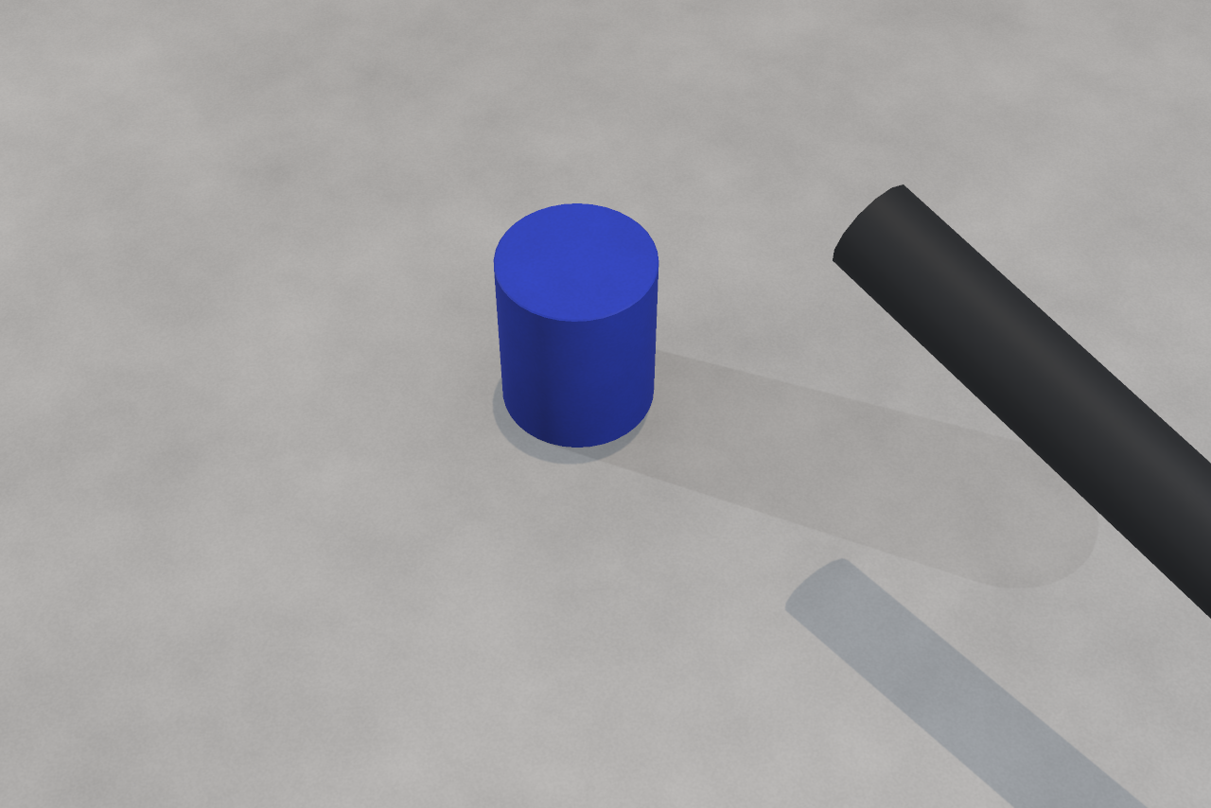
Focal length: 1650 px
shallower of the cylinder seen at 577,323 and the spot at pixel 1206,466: the spot at pixel 1206,466
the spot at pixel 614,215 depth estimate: 43.9 cm
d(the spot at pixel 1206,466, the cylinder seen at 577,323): 16.2 cm
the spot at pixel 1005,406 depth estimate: 32.6 cm
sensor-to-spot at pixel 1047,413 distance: 32.0 cm
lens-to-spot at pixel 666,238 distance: 50.7 cm
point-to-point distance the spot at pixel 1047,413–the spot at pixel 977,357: 1.8 cm
